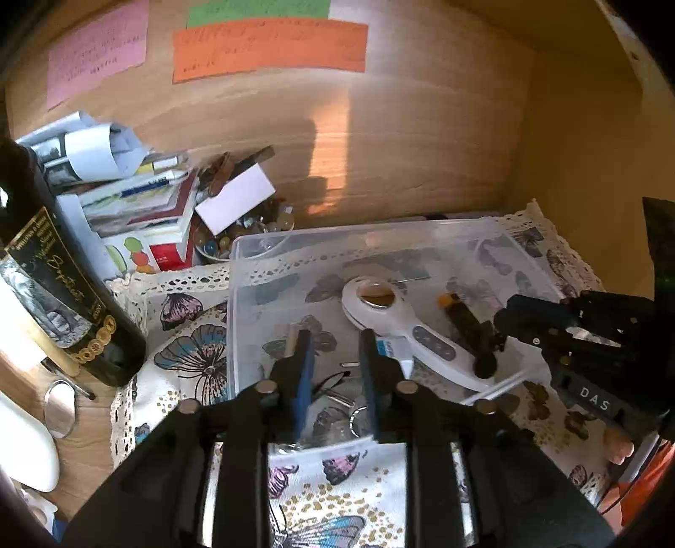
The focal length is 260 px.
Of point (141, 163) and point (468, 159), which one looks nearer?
point (141, 163)

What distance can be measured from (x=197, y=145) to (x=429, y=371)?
0.314 metres

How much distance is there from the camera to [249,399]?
0.070 m

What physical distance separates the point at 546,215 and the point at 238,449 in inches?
19.20

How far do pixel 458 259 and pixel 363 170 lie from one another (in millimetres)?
166

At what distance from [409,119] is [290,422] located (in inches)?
13.33

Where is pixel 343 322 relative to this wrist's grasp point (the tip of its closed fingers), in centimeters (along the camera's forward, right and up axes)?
(9.3, 0.5, -0.9)

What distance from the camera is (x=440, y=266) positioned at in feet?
0.940

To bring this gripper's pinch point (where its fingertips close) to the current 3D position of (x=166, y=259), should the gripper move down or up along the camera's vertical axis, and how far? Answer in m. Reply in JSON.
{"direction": "up", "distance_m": 0.046}

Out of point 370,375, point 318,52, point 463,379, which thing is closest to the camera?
point 370,375

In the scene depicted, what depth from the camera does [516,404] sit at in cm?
16.1

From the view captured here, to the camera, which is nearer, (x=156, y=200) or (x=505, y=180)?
(x=156, y=200)

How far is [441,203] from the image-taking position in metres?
0.393

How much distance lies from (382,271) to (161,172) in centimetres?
23.2

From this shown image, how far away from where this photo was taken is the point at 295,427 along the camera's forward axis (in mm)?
67

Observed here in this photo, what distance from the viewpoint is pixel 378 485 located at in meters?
0.125

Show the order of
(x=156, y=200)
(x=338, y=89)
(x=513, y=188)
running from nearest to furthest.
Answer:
1. (x=156, y=200)
2. (x=338, y=89)
3. (x=513, y=188)

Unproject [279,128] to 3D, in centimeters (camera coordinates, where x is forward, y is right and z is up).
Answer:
(24.7, -6.3, 15.7)

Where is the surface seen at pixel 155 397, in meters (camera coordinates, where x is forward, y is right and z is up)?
(0.148, -0.143, -0.098)

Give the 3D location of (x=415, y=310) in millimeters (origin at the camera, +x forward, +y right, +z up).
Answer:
(238, 74, -36)

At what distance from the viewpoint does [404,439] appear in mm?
64

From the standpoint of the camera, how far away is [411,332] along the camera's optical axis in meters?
0.190

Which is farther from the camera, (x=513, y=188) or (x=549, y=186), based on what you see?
(x=513, y=188)

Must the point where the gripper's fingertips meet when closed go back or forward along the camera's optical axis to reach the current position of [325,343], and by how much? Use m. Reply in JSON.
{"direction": "forward", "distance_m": 0.076}

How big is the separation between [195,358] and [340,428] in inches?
4.83

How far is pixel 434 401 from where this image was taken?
69 mm

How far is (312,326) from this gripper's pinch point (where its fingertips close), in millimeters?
90
